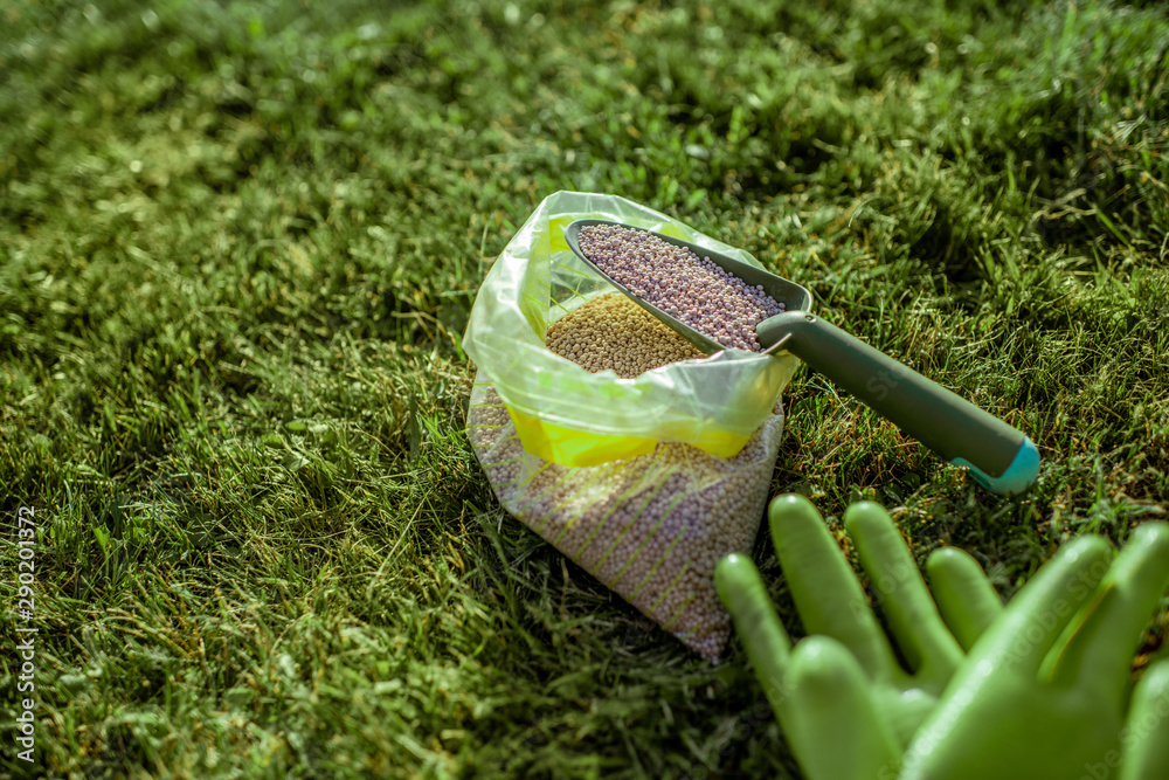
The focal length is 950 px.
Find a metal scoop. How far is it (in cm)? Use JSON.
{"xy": [863, 374], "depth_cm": 51.2}
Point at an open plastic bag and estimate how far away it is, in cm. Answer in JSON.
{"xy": [618, 432], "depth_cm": 50.4}
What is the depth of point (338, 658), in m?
0.509
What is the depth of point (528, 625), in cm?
52.1
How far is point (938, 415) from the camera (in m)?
0.496
